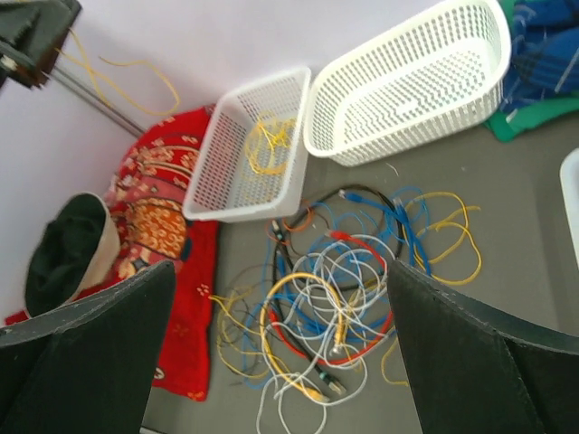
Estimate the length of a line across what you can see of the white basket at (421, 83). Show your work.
Physical size ≈ 35.1 cm
Opposite edges: (305, 119), (509, 45)
Apparent size = √((509 − 305)² + (119 − 45)²) = 217 px
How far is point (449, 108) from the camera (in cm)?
50.8
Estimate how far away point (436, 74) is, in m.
0.65
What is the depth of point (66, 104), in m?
0.89
